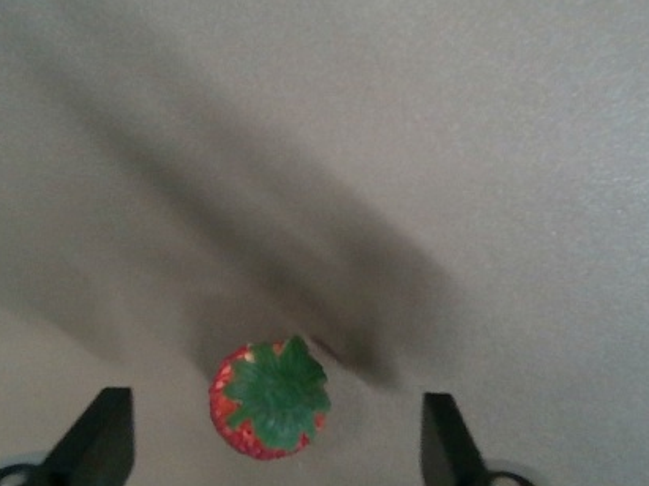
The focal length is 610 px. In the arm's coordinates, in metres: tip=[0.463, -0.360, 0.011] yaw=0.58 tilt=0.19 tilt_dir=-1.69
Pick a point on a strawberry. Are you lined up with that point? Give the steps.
Strawberry: at (270, 404)
Where the gripper would land: (277, 436)
Gap right in the image ≈ -0.001 m
Gap up in the image ≈ 0.011 m
Image right, in the arm's axes = (cos(yaw), sin(yaw)) = (cos(0.58), sin(0.58)) = (0.836, 0.548)
Image up, in the arm's axes = (-sin(yaw), cos(yaw)) = (-0.548, 0.836)
Move = gap right × image right + gap up × image up = -0.001 × (0.836, 0.548) + 0.011 × (-0.548, 0.836) = (-0.007, 0.009) m
Goal = tip + move = (0.463, -0.360) + (-0.007, 0.009) = (0.456, -0.351) m
Length of the move = √((-0.007)² + 0.009²) = 0.011 m
Lined up (within 0.02 m)? 0.011 < 0.02, so yes
